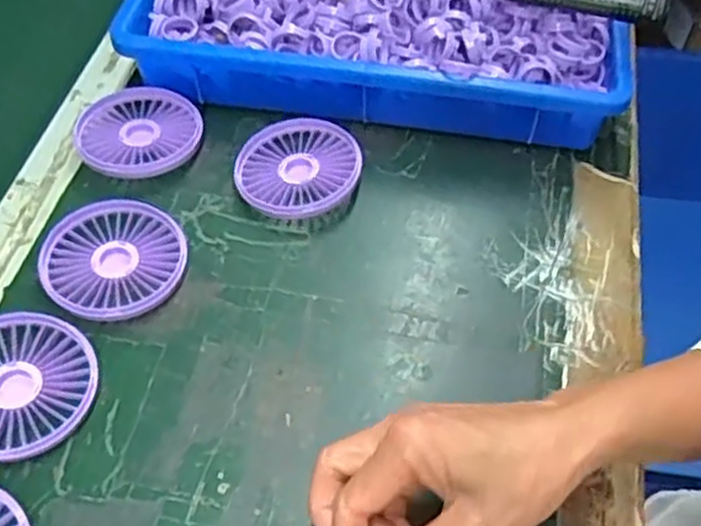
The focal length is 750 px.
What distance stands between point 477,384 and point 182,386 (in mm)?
175

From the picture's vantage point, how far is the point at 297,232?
51.2cm

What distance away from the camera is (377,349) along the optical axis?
1.504ft

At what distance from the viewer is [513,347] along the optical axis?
463 millimetres

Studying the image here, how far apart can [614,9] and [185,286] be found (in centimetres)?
34.3

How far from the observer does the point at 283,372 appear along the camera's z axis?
0.448 meters

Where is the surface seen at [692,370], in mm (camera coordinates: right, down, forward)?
(169, 53, 360)

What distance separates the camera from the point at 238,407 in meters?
0.435

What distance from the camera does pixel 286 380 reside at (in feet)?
1.460

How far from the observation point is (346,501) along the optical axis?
34.3cm

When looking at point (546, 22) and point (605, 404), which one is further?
point (546, 22)

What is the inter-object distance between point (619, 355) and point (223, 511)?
253mm

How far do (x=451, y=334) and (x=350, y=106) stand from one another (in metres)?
0.190

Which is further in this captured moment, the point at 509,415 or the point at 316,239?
the point at 316,239

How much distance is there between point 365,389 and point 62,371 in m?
0.176

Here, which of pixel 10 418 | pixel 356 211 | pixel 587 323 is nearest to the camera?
pixel 10 418

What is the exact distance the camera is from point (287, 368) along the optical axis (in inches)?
17.71

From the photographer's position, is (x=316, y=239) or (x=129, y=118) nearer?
(x=316, y=239)

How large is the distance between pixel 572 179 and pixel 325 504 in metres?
0.310

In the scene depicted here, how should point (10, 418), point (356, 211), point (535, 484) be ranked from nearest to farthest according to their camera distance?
1. point (535, 484)
2. point (10, 418)
3. point (356, 211)

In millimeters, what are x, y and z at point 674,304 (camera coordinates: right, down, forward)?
(498, 66, 1124)

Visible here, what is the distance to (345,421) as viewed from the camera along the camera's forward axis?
43.0cm

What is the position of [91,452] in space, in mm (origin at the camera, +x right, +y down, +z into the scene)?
(-142, 106, 419)
